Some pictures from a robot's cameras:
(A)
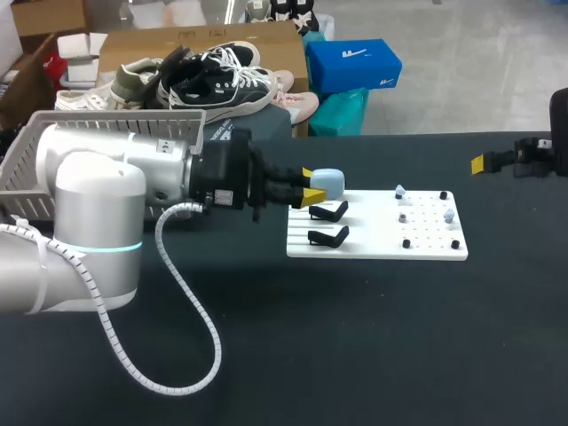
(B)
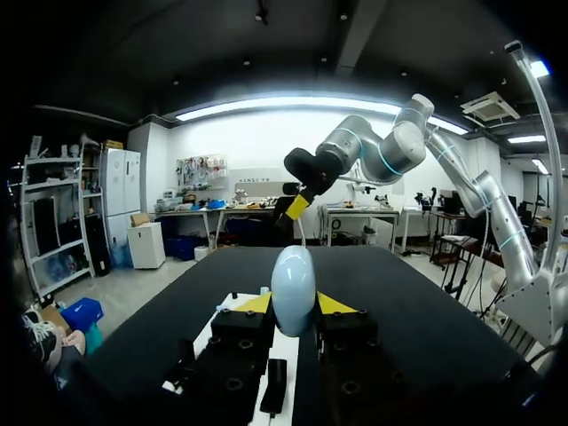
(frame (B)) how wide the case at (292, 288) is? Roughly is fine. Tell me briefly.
Side to side, the width of the case at (292, 288) is about 1in.
